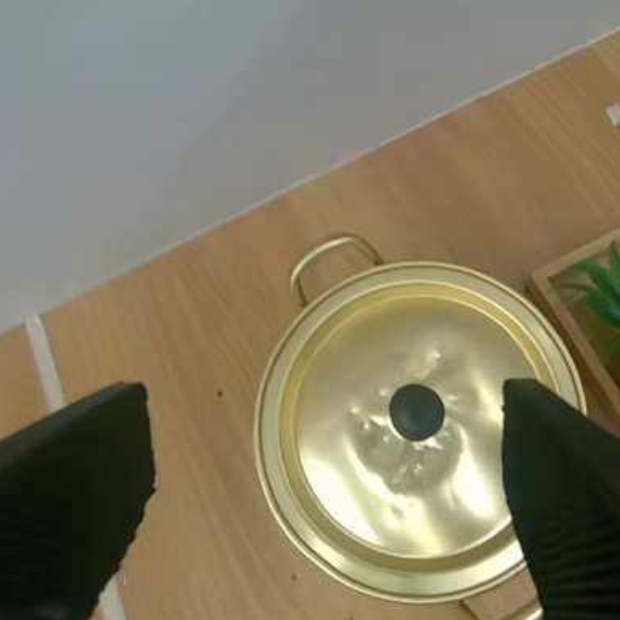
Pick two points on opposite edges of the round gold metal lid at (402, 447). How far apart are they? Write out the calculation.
True size ≈ 17.1 cm
Endpoints: (347, 584), (473, 271)
Size in pixels = √((473 − 347)² + (584 − 271)²) = 337 px
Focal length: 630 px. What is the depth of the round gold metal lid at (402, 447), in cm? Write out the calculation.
Depth = focal length × true size / size in pixels = 630 × 17.1 / 337 = 32.0 cm
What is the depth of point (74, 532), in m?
0.088
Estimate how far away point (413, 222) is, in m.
0.448
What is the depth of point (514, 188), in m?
0.450
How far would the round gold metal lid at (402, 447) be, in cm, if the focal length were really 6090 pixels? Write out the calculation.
Depth = focal length × true size / size in pixels = 6090 × 17.1 / 337 = 309.0 cm
